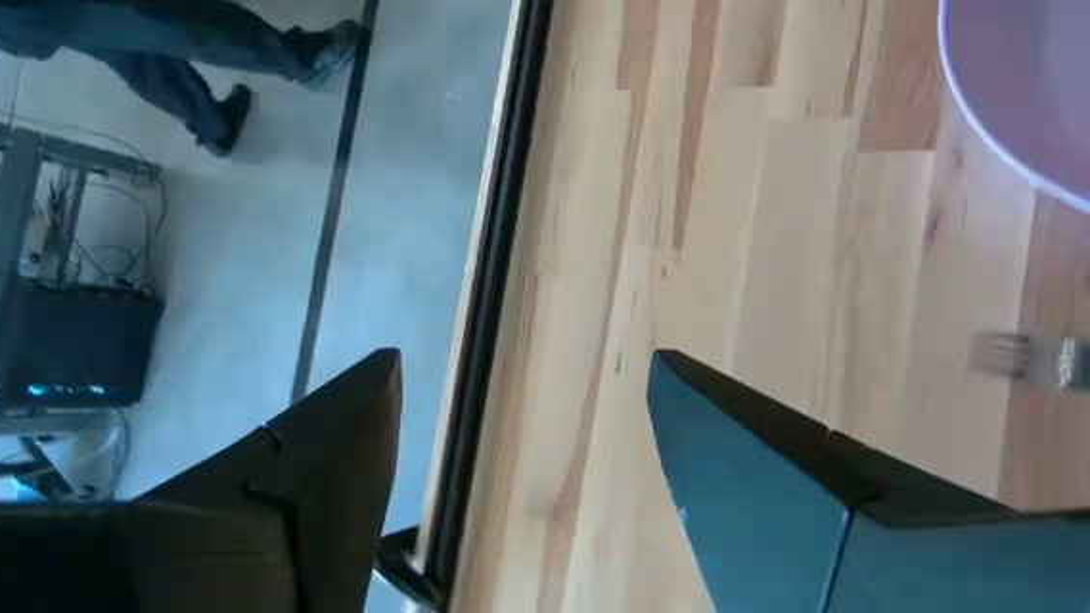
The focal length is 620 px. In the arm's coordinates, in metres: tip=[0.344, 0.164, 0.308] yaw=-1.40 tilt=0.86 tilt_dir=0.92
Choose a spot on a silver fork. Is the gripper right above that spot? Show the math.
Silver fork: pixel (1037, 361)
Spot straight below the gripper: (847, 408)
Gap right in the image ≈ 0.086 m
Gap up in the image ≈ 0.021 m
Image right, in the arm's axes = (cos(yaw), sin(yaw)) = (cos(-1.40), sin(-1.40)) = (0.170, -0.985)
Image up, in the arm's axes = (-sin(yaw), cos(yaw)) = (0.985, 0.170)
Move = gap right × image right + gap up × image up = 0.086 × (0.170, -0.985) + 0.021 × (0.985, 0.170) = (0.035, -0.081) m
Target = tip + move = (0.344, 0.164) + (0.035, -0.081) = (0.379, 0.083) m
Distance to move = √(0.035² + (-0.081)²) = 0.088 m
Lined up (within 0.02 m)? 0.088 ≥ 0.02, so no
